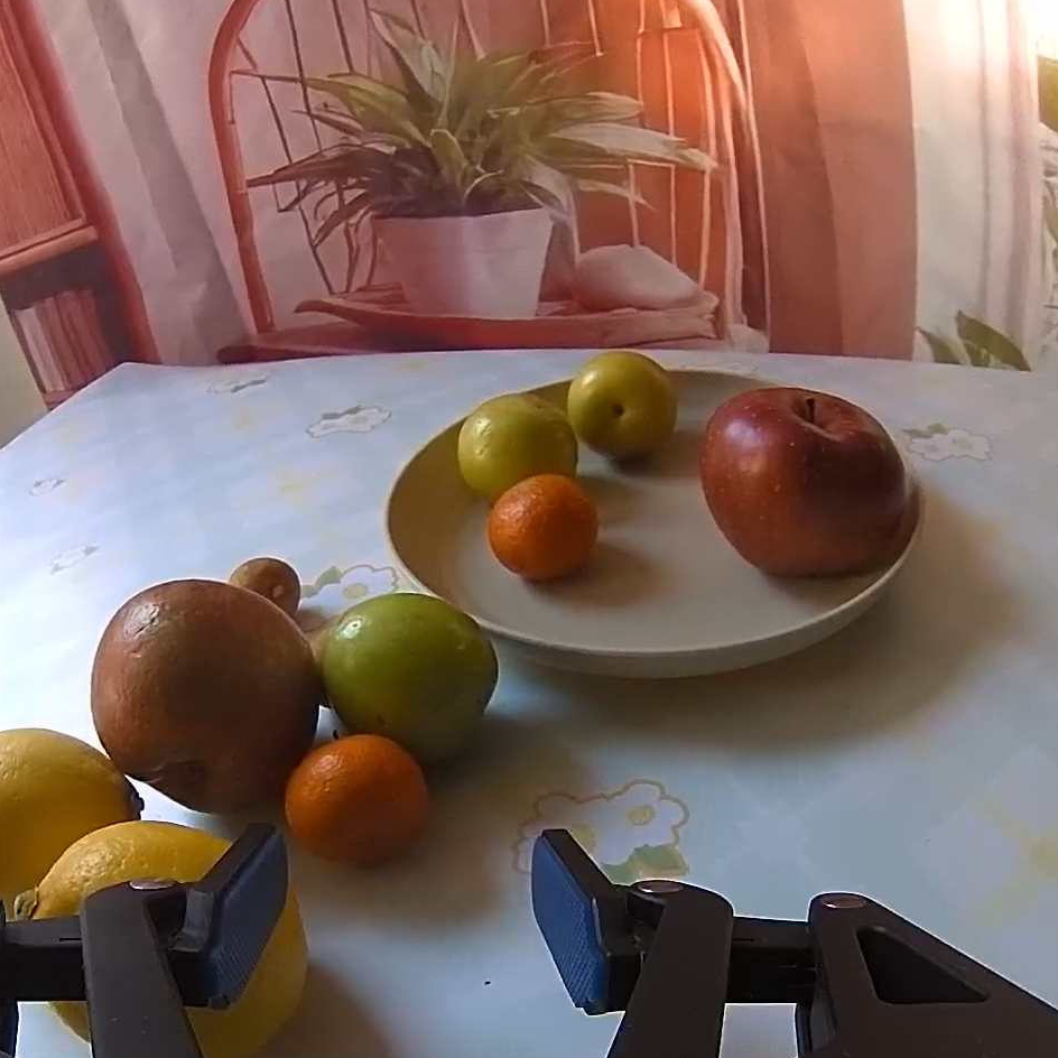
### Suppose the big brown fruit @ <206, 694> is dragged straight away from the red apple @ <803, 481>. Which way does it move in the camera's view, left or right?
left

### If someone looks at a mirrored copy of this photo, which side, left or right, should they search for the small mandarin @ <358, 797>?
right

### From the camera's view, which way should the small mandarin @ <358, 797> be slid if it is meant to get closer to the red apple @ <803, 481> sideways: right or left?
right

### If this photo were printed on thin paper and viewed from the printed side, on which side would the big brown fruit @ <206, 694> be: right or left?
left

